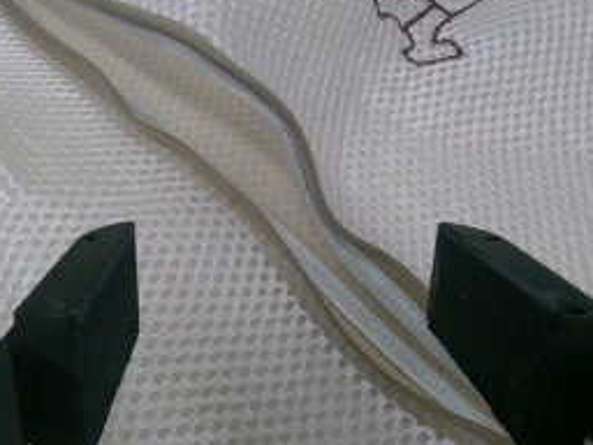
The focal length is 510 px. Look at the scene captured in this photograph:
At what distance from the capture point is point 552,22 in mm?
192

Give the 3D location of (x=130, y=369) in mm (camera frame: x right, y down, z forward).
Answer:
(-41, 36, 119)

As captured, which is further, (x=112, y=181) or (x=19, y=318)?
(x=112, y=181)

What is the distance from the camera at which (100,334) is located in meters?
0.072

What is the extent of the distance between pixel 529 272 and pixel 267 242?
0.073 meters

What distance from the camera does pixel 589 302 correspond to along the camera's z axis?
0.074 m

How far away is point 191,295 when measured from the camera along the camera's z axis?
0.130 m

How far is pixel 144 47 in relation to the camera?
0.495ft

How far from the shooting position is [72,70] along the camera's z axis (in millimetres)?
164

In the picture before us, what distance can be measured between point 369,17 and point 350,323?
0.354 ft

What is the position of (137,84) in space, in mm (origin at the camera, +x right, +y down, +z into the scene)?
(-52, -45, 161)

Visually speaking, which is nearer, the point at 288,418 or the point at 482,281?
the point at 482,281

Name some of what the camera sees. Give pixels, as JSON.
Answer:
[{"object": "mesh bag", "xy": [561, 110]}]

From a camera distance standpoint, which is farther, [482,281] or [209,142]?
[209,142]

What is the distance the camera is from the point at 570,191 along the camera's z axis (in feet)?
0.542

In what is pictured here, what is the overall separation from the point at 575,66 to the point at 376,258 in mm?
108

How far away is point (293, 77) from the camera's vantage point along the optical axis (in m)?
0.157

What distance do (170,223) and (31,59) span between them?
0.085 meters
